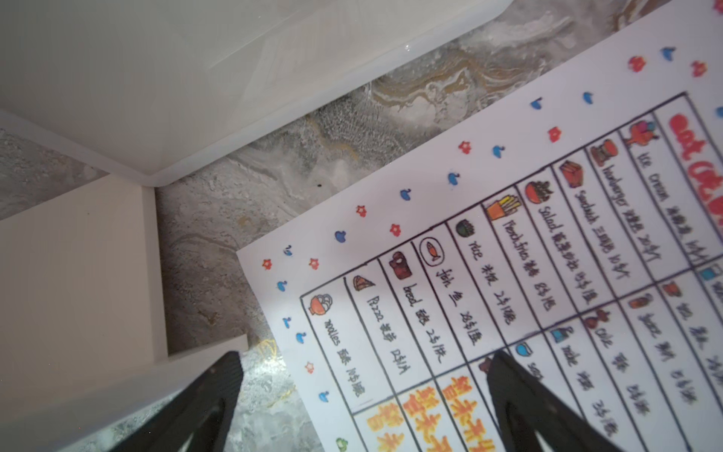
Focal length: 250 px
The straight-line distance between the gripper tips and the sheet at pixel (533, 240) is 11 cm.
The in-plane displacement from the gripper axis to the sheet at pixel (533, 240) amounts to 9 cm to the right and 2 cm up.
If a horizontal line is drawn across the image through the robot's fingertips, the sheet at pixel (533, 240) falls above it.
